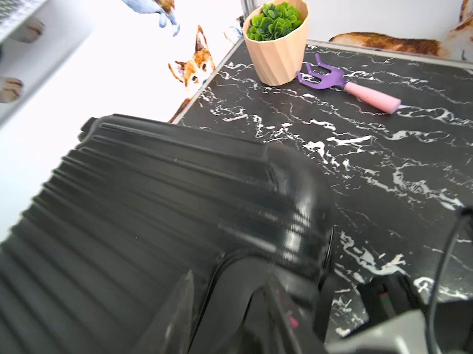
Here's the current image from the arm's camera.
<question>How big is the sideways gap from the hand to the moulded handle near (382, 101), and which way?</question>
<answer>right: 29.2 cm</answer>
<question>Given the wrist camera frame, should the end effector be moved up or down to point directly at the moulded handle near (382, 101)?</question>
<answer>up</answer>
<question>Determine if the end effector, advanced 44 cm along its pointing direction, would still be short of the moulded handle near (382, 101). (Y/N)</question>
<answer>N</answer>
